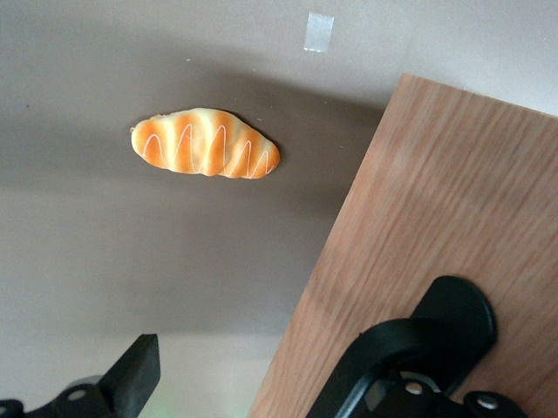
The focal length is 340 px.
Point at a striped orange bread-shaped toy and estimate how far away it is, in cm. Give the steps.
Pixel: (207, 142)
Edges: (131, 134), (278, 149)
Size in pixels = sqrt((278 - 131)^2 + (149 - 134)^2) = 148 px
Real size: about 13.4 cm
Depth = focal length * real size / size in pixels = 340 * 13.4 / 148 = 30.8 cm
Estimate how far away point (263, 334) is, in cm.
49.4
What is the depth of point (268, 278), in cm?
44.1
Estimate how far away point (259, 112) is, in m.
0.329
